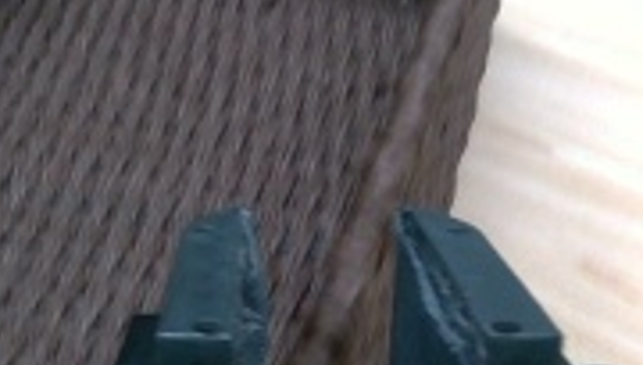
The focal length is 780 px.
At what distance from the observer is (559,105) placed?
0.361 m

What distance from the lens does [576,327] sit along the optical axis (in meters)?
0.269

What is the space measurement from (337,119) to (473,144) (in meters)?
0.060

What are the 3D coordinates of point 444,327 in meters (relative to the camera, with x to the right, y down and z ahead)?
(0.013, 0.016, 0.086)

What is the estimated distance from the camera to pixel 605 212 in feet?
1.020

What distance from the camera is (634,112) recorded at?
1.176 feet

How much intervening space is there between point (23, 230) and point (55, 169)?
0.033 meters

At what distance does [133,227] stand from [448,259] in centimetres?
20.7

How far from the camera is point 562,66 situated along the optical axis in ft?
1.256

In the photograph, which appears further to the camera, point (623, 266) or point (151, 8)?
point (151, 8)

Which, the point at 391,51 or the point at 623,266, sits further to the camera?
the point at 391,51

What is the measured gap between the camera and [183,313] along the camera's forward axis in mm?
79

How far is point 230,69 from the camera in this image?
1.152ft

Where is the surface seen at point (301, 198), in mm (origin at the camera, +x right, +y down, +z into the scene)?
(-8, 6, 293)

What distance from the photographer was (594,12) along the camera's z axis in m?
0.420

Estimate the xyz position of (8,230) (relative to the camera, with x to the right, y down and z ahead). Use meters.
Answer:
(-0.117, 0.018, 0.281)

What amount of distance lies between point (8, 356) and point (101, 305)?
0.034m

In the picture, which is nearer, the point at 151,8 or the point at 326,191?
the point at 326,191

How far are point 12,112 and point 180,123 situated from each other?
75mm

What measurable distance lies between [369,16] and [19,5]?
0.177 meters

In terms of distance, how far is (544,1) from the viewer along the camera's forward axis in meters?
0.427
